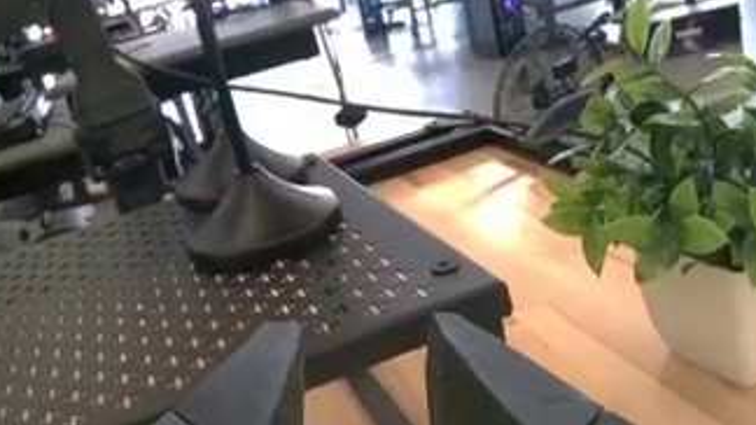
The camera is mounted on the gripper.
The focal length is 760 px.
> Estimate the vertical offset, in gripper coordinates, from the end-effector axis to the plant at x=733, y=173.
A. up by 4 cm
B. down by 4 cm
B
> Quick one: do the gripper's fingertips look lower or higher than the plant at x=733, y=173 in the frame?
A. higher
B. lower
B
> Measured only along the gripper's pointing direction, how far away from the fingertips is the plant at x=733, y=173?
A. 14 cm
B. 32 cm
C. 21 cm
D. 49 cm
C
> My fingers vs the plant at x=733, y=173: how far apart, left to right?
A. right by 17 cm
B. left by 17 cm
A
